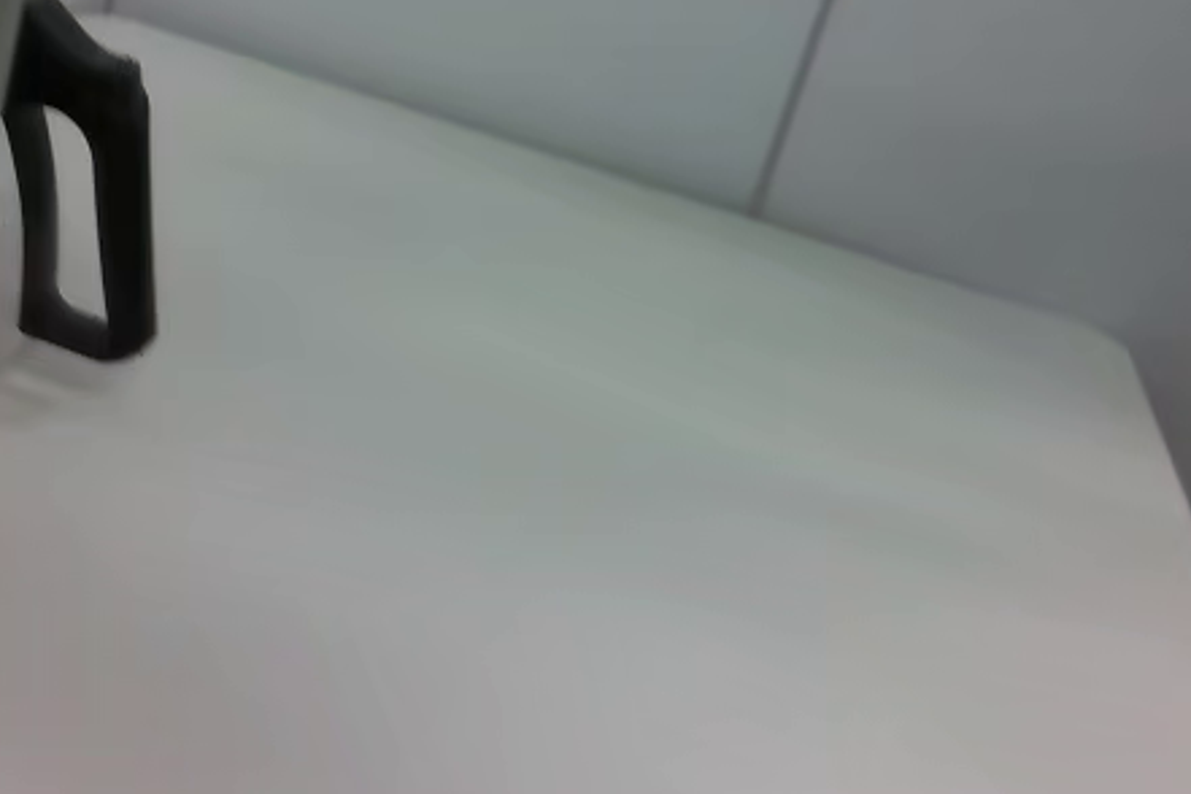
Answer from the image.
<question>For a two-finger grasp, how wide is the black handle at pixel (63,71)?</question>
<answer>Just about 38 mm.</answer>
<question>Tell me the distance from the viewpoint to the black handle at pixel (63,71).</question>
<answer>Around 460 mm.</answer>
